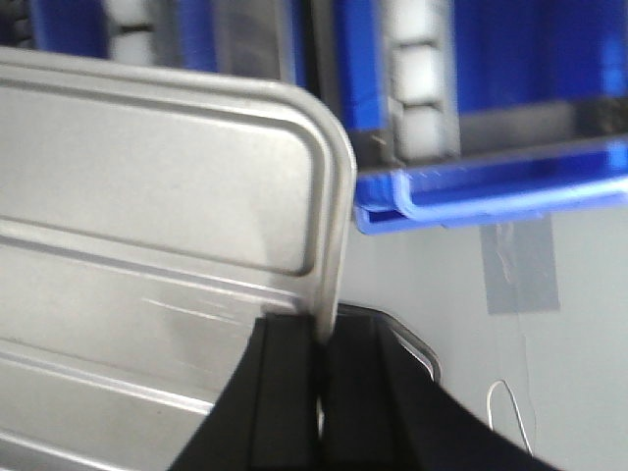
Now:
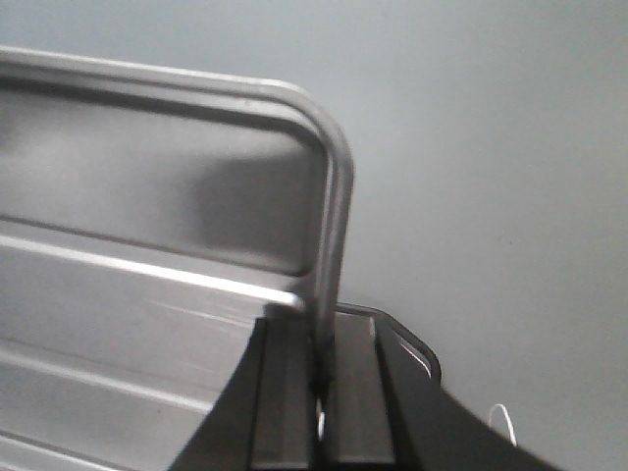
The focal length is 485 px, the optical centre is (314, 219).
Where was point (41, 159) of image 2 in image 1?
[29, 155]
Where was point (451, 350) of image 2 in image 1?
[453, 350]
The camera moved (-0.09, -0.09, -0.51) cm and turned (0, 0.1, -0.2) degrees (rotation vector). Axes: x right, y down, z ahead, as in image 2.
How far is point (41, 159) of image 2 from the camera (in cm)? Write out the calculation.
Same point in image 1: (29, 155)
Lens distortion: small
Without the rotation = (29, 155) rotated by (0, -0.1, 0.2) degrees = (28, 154)
Disparity in x = 28 - 41 = -13 px
Pixels from centre = 28 - 314 = -286 px
Depth = (focal length × move right - pixels from centre × move ahead) / disparity = (485 × (-0.09) - (-286) × (-0.51)) / (-13) = (-43.65 - 145.86) / (-13) = -189.51 / (-13) = 14.6 cm
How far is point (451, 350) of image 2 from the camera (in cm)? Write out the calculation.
Same point in image 1: (453, 350)
Lens distortion: small
Without the rotation = (453, 350) rotated by (0, -0.1, 0.2) degrees = (452, 350)
Disparity in x = 452 - 451 = 1 px, too small to triangulate
Estimated depth ≈ 96.3 cm
